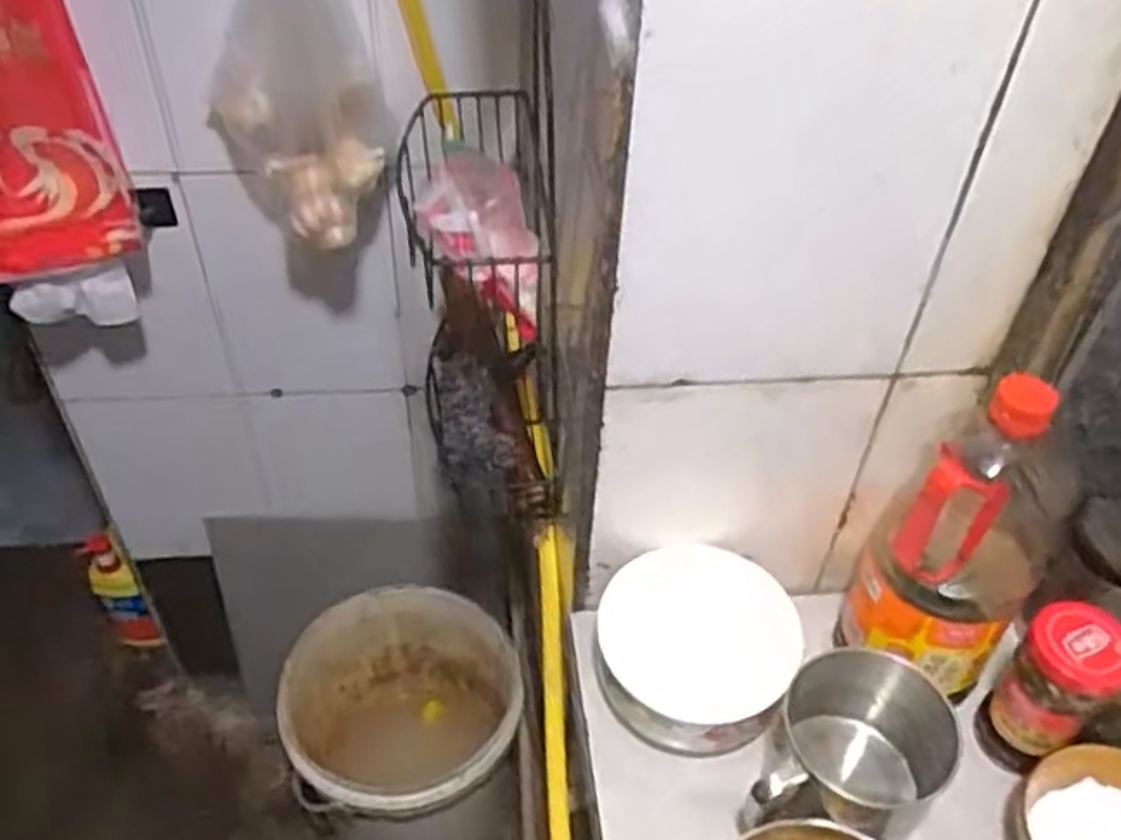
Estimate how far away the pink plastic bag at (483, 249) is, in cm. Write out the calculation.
Edges: (415, 203), (536, 325)
True span ≈ 11.9 cm
Span in the image = √((536 − 415)² + (325 − 203)²) = 172 px
Focal length ≈ 1000 px
Depth = focal length × true span ÷ span in the image = 1000 × 11.9 ÷ 172 = 69.2 cm
